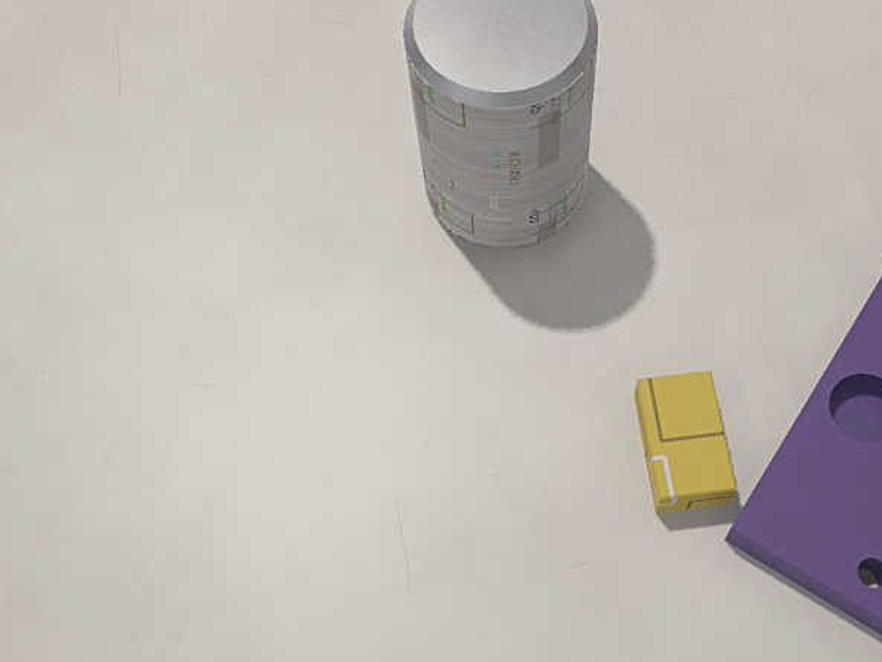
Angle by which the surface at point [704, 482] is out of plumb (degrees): 90
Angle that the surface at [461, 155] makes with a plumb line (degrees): 0
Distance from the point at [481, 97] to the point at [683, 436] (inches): 6.1
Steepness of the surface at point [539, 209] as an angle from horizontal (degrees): 90
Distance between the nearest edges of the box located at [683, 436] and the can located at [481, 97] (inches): 3.3
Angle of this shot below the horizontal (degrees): 63
